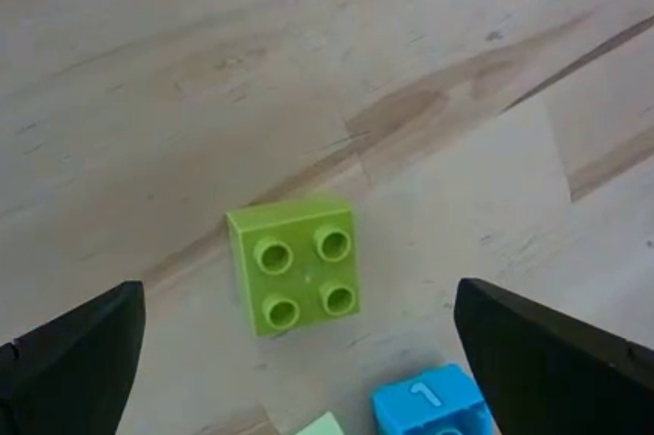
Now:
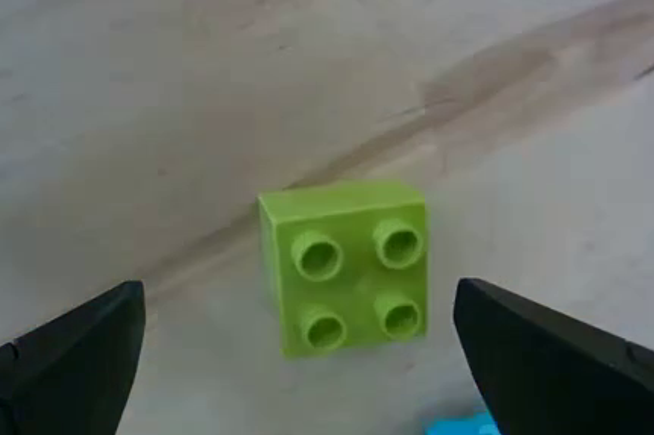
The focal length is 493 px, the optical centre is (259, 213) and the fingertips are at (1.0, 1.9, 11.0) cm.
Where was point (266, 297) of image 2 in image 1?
[235, 290]
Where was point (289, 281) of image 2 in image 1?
[252, 276]
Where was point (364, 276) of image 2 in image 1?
[309, 269]
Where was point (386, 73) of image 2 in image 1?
[318, 114]
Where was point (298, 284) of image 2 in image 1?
[260, 278]
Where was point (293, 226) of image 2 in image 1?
[254, 234]
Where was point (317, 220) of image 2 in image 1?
[272, 228]
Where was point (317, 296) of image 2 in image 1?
[275, 286]
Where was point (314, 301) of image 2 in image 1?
[273, 290]
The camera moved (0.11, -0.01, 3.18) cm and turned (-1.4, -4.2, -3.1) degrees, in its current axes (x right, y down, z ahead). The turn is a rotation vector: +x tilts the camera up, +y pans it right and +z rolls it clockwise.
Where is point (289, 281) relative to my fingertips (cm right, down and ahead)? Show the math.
Same point in image 1: (252, 276)
Lens distortion: small
Corrected for the turn = (252, 276) rotated by (1.4, 4.2, 3.1) degrees = (285, 264)
Disparity in y = 264 − 281 = -17 px
Pixels from centre = 264 − 213 = 51 px
Depth = (focal length × move down − pixels from centre × move ahead) ÷ disparity = (493 × (-0.01) − 51 × 3.18) ÷ (-17) = (-4.93 − 162.18) ÷ (-17) = -167.11 ÷ (-17) = 9.8 cm
Right of the camera = (x − centre x) × depth ÷ focal length = (289 − 259) × 9.8 ÷ 493 = 0.6 cm
Down from the camera = (y − centre y) × depth ÷ focal length = (281 − 213) × 9.8 ÷ 493 = 1.4 cm
Offset = (right, down, depth) − fingertips = (0.6, 1.4, 9.8) − (1.0, 1.9, 11.0) = (-0.4, -0.5, -1.2) cm
Between the fingers? yes
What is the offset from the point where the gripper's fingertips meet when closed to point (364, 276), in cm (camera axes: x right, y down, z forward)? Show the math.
Same point in image 1: (309, 269)
Lens distortion: small
Corrected for the turn = (309, 269) rotated by (1.4, 4.2, 3.1) degrees = (343, 261)
Disparity in x = 343 − 364 = -21 px
Pixels from centre = 343 − 259 = 84 px
Depth = (focal length × move right − pixels from centre × move ahead) ÷ disparity = (493 × 0.11 − 84 × 3.18) ÷ (-21) = (54.23 − 267.12) ÷ (-21) = -212.89 ÷ (-21) = 10.1 cm
Right of the camera = (x − centre x) × depth ÷ focal length = (364 − 259) × 10.1 ÷ 493 = 2.2 cm
Down from the camera = (y − centre y) × depth ÷ focal length = (276 − 213) × 10.1 ÷ 493 = 1.3 cm
Offset = (right, down, depth) − fingertips = (2.2, 1.3, 10.1) − (1.0, 1.9, 11.0) = (1.2, -0.6, -0.9) cm
Between the fingers? yes
